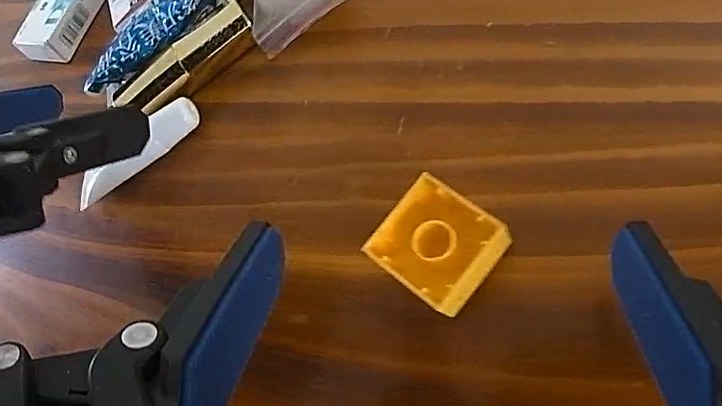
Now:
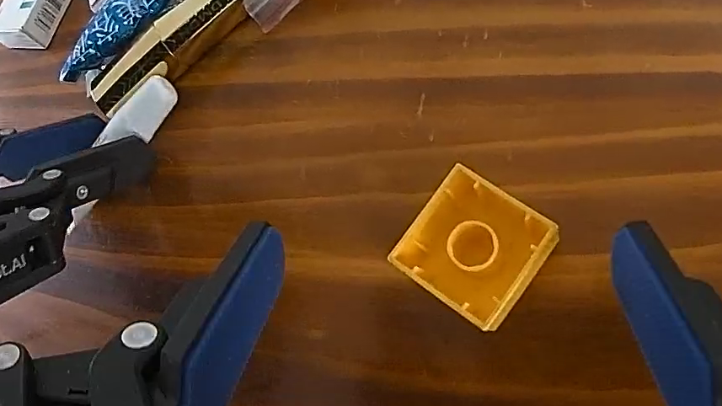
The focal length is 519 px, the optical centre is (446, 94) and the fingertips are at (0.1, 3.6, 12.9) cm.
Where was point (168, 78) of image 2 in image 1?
[188, 99]
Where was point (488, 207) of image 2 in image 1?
[449, 210]
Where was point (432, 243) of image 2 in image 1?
[400, 238]
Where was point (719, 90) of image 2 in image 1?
[663, 118]
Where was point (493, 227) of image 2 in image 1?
[452, 225]
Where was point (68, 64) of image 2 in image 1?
[92, 77]
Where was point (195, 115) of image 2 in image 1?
[204, 128]
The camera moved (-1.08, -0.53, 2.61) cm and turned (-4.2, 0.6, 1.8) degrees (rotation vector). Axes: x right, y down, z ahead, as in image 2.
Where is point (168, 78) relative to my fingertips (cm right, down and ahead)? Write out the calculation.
Same point in image 1: (188, 99)
Lens distortion: too large to triangulate
Depth by eye ≈ 19.5 cm
Right of the camera ≈ -11.7 cm
Down from the camera ≈ -0.6 cm
From the fingertips = (right, down, depth) − fingertips = (-11.7, -0.6, 19.5) − (0.1, 3.6, 12.9) = (-11.8, -4.2, 6.6) cm
Between the fingers? no
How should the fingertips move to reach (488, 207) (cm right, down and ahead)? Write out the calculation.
Same point in image 1: (449, 210)
Lens distortion: small
Without the rotation = (449, 210) rotated by (4.2, -0.6, -1.8) degrees = (447, 171)
Shift in x = 447 − 488 = -41 px
Pixels from centre = 447 − 446 = 1 px
Depth = (focal length × move right − pixels from centre × move ahead) ÷ shift = (519 × (-1.08) − 1 × 2.61) ÷ (-41) = (-560.52 − 2.61) ÷ (-41) = -563.13 ÷ (-41) = 13.7 cm
Right of the camera = (x − centre x) × depth ÷ focal length = (488 − 446) × 13.7 ÷ 519 = 1.1 cm
Down from the camera = (y − centre y) × depth ÷ focal length = (207 − 94) × 13.7 ÷ 519 = 3.0 cm
From the fingertips = (right, down, depth) − fingertips = (1.1, 3.0, 13.7) − (0.1, 3.6, 12.9) = (1.0, -0.6, 0.8) cm
Between the fingers? maybe
